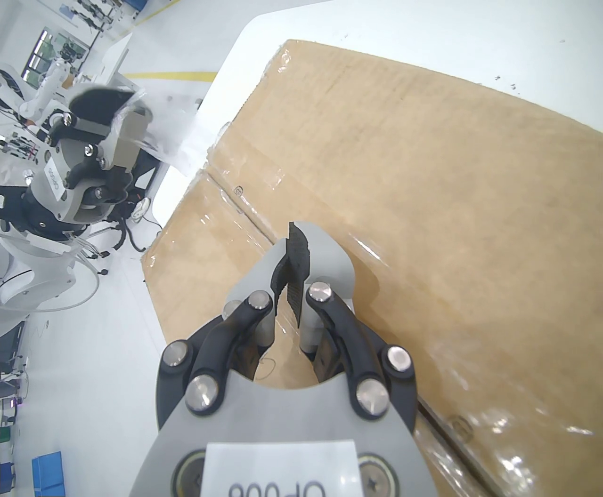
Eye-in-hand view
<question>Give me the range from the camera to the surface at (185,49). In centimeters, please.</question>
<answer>236.3</answer>
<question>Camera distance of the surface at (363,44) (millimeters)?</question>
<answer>341</answer>
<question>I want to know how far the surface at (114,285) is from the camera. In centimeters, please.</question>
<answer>199.2</answer>
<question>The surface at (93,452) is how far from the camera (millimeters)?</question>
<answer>1642</answer>
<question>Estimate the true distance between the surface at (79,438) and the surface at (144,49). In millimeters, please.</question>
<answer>5057</answer>
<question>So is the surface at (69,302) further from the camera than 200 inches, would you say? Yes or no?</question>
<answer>no</answer>
